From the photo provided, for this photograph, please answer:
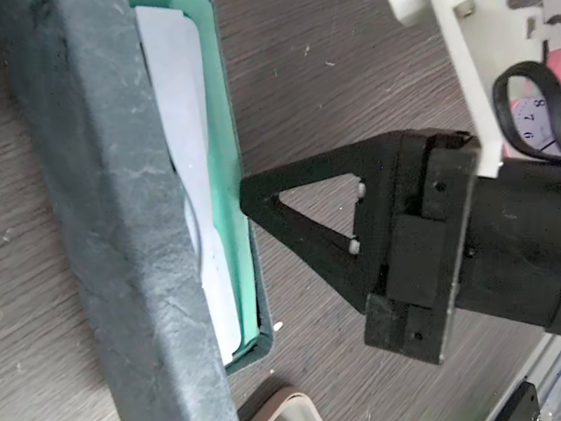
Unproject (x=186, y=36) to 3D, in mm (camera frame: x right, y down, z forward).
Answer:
(-35, -62, 192)

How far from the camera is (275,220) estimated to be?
199 millimetres

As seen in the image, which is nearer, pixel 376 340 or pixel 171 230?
pixel 171 230

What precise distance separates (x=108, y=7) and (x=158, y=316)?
0.242 feet

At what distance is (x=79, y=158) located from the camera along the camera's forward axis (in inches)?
5.34

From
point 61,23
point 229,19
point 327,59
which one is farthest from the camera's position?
point 327,59

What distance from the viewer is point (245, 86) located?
24.4cm

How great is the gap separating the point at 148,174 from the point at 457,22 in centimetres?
11.1

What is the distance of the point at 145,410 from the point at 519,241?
0.135 meters

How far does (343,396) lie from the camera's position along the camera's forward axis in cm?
29.5

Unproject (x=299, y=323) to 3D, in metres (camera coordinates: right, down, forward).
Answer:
(0.012, 0.063, 0.273)

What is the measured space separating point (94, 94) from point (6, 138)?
82mm

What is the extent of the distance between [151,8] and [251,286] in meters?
0.120

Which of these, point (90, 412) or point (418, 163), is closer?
point (418, 163)

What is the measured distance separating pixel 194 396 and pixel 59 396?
0.293 ft

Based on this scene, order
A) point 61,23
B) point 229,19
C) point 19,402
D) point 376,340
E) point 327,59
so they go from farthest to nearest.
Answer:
point 327,59 > point 229,19 > point 19,402 > point 376,340 > point 61,23

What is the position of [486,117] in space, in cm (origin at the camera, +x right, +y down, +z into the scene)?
(6.7, -2.7, 15.1)

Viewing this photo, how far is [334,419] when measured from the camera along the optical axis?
0.291 meters

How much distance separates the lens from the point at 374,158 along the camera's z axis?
6.61 inches

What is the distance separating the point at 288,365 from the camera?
268mm

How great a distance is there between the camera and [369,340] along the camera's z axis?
0.502 ft

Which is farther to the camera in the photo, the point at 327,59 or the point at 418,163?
the point at 327,59

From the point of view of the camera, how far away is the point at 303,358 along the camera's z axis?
27.5 centimetres
